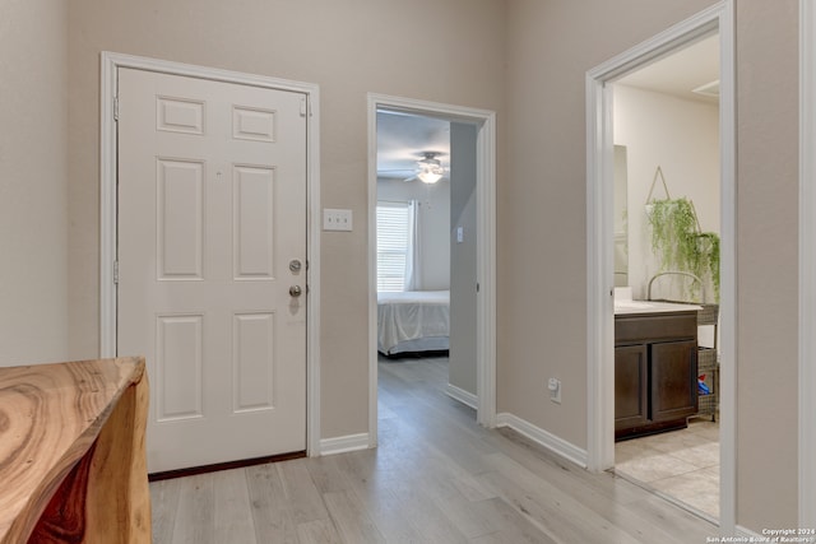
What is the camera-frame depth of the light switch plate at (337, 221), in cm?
253.7
